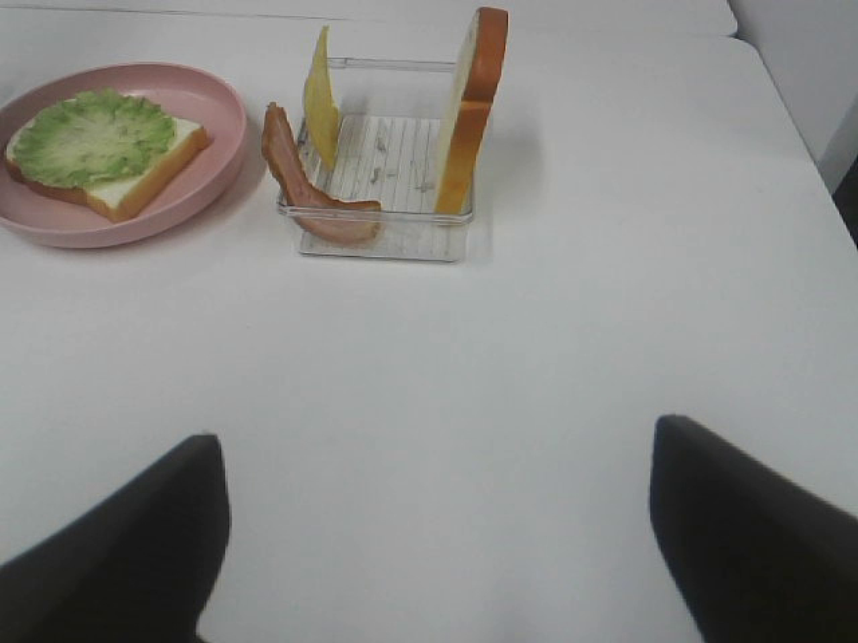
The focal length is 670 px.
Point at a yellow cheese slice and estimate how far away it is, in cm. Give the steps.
Position in the image: (319, 110)
Edge pixels: (314, 52), (327, 168)
Size in pixels = √((327 - 314)² + (168 - 52)²) = 117 px
Physical size ≈ 8.7 cm
Distance = focal length · physical size / size in pixels = 670 · 8.7 / 117 = 49.8 cm
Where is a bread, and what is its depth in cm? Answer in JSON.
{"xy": [484, 47], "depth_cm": 42.5}
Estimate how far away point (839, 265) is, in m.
0.482
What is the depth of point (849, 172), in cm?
55.1
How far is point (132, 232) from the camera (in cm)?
47.1
